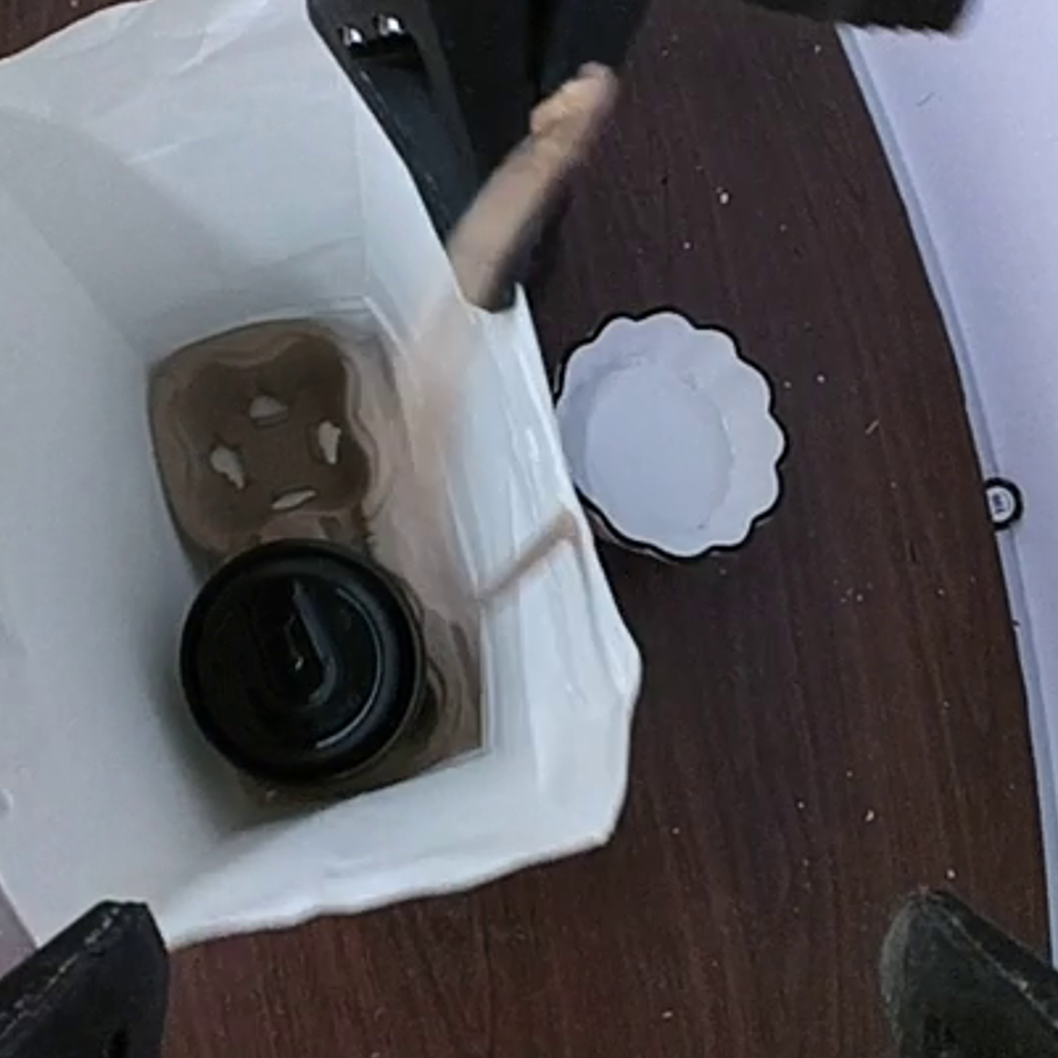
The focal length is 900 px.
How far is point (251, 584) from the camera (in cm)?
30.7
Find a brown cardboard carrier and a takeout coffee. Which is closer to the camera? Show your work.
Brown cardboard carrier: at (257, 449), depth ≈ 38.3 cm
Takeout coffee: at (302, 660), depth ≈ 31.1 cm
Depths: 31.1 < 38.3
Closer to the camera: takeout coffee
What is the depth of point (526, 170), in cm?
15.7
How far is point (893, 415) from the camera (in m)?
0.57
